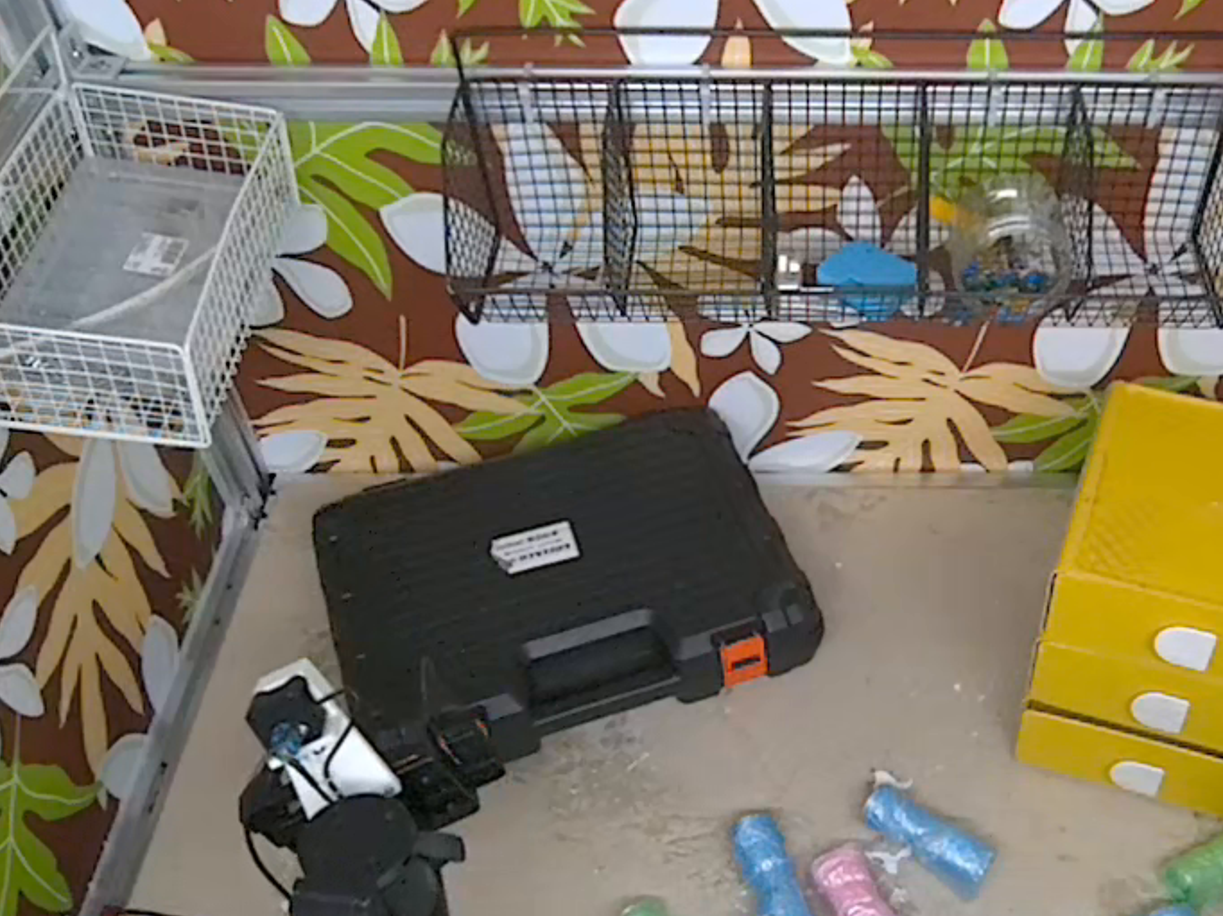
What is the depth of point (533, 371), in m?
1.182
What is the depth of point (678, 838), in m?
1.002
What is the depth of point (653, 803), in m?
1.023
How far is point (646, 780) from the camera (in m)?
1.037
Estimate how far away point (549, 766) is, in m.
1.038
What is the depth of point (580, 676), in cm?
103.4
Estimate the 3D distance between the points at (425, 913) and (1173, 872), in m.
0.546
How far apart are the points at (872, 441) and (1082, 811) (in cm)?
42.0
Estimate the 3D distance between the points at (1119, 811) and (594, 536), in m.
0.476
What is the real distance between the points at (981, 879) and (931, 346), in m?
0.474
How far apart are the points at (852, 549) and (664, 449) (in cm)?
19.4
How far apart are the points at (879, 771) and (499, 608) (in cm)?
33.0
